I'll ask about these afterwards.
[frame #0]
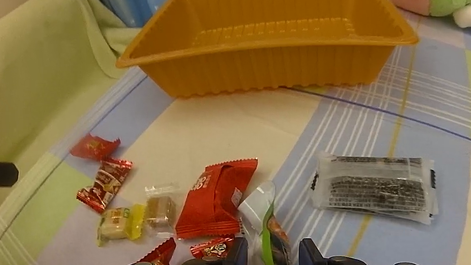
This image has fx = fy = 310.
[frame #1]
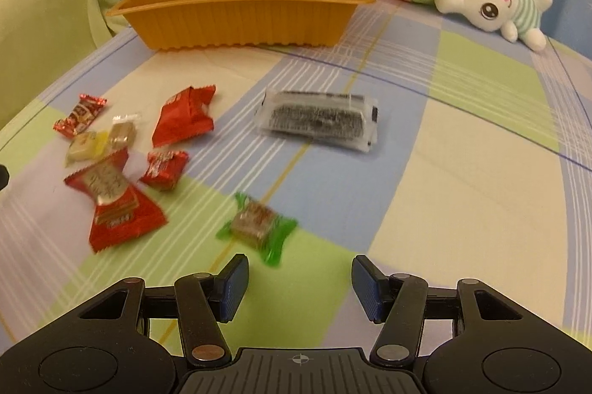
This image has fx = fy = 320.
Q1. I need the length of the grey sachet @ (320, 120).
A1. 8.8 cm

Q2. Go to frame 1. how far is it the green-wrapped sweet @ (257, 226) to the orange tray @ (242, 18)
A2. 21.4 cm

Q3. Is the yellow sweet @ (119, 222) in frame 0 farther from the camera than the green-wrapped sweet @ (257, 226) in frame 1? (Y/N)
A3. Y

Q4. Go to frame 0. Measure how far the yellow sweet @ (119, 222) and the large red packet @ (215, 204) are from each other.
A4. 8.2 cm

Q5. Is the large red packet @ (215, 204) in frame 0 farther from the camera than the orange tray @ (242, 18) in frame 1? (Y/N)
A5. N

